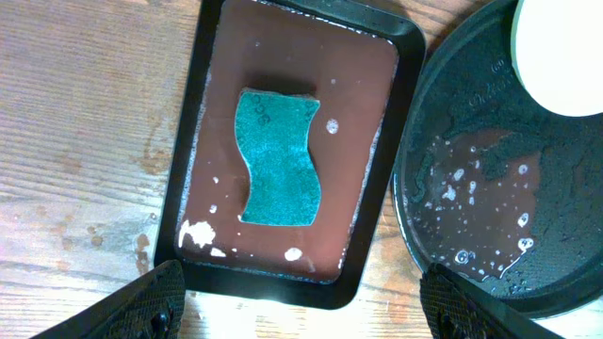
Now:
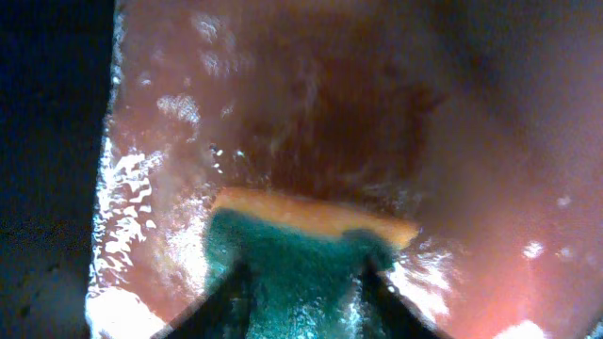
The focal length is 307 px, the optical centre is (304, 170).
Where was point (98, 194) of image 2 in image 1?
[202, 97]
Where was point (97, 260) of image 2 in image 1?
[198, 126]
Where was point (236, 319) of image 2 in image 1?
on the gripper
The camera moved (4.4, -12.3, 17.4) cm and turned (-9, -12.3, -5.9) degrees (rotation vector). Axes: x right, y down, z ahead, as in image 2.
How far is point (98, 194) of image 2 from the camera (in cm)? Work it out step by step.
In image 1: (202, 97)
Lens distortion: small
With the camera's turn undone = (202, 97) rotated by (9, 12.3, 5.9) degrees = (278, 41)
Shift in x = 278 - 98 = 180 px
Pixels from centre = 278 - 304 = -26 px
Depth = (focal length * move right - pixels from centre * move ahead) / shift = (307 * 4.4 - (-26) * 17.4) / 180 = (1350.8 - (-452.4)) / 180 = 1803.2 / 180 = 10.0 cm
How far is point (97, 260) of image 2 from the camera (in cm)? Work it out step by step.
In image 1: (198, 126)
Lens distortion: small
With the camera's turn undone = (198, 126) rotated by (9, 12.3, 5.9) degrees = (273, 71)
Shift in y = 71 - 260 = -189 px
Pixels from centre = 71 - 170 = -99 px
Depth = (focal length * move down - pixels from centre * move ahead) / shift = (307 * (-12.3) - (-99) * 17.4) / (-189) = (-3776.1 - (-1722.6)) / (-189) = -2053.5 / (-189) = 10.9 cm
